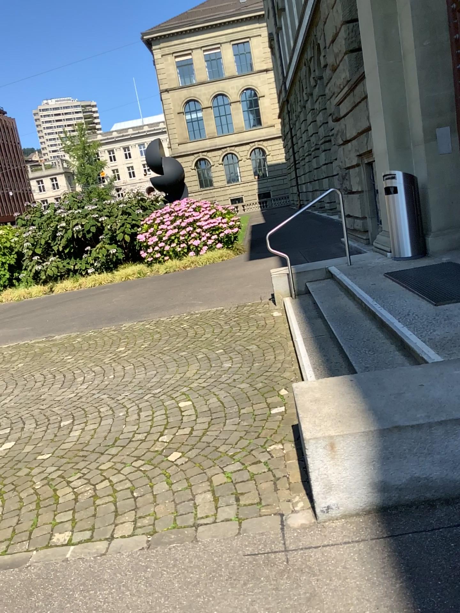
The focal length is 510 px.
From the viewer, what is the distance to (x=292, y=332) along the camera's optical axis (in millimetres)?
4953

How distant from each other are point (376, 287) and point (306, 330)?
30.3 inches

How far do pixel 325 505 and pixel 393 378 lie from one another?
73 cm

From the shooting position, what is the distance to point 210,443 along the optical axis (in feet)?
10.5

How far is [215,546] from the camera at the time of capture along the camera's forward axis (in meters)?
2.24

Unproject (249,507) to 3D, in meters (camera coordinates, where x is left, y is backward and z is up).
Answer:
(-0.10, -2.47, -1.01)

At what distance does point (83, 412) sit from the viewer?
410 centimetres

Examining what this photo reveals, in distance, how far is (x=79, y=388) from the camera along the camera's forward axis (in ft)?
15.5

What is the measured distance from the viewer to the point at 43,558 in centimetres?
239

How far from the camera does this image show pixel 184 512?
252 centimetres

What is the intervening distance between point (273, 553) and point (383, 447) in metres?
0.65

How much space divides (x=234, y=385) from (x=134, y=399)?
861 millimetres

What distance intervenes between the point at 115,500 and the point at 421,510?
1.56 metres

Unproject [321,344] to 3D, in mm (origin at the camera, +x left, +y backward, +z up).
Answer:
(-777, -4281, -380)

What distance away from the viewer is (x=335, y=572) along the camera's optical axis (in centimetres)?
195

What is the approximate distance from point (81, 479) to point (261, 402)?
133 centimetres

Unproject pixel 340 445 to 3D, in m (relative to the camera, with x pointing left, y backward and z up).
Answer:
(-0.49, -2.23, -0.64)

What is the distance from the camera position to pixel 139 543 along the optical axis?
7.74 feet
